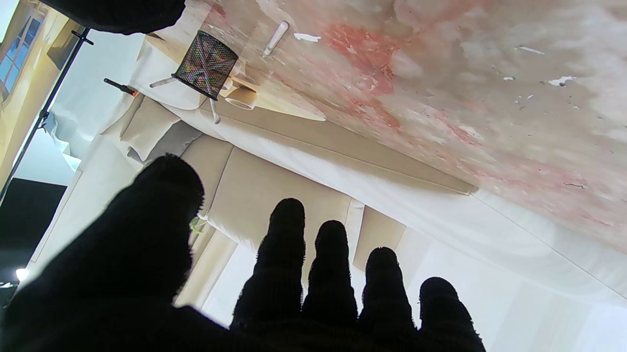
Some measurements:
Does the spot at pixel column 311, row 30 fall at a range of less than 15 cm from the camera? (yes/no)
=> no
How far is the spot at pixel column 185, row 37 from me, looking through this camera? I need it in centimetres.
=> It's 59.4 cm away.
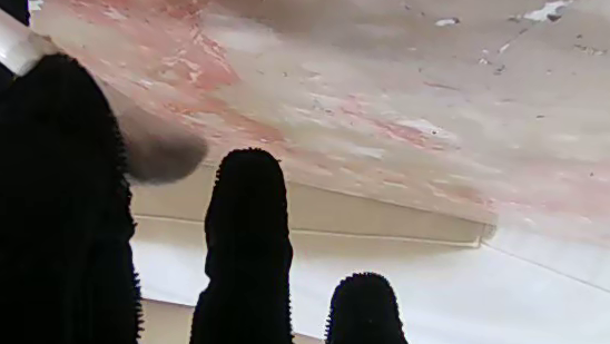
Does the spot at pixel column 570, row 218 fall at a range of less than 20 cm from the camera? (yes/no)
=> no
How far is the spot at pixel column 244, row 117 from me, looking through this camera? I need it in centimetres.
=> It's 37.0 cm away.
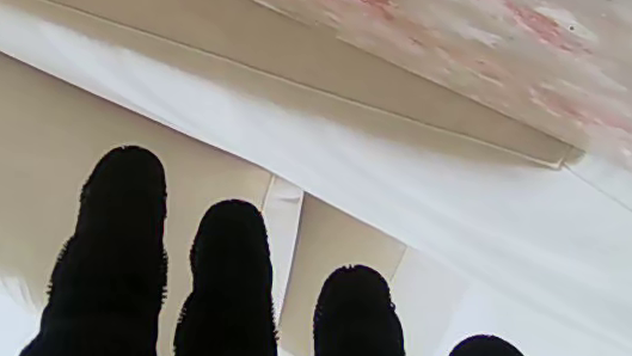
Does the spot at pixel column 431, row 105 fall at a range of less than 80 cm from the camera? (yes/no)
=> yes
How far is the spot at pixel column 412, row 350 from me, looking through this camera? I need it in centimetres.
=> It's 53.9 cm away.
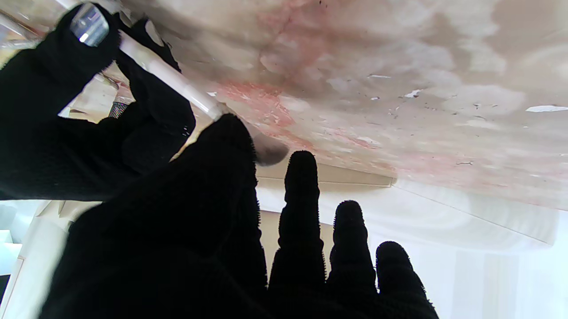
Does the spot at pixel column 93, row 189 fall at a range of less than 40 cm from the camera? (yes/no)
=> yes
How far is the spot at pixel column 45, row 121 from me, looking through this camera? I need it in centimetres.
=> It's 12.6 cm away.
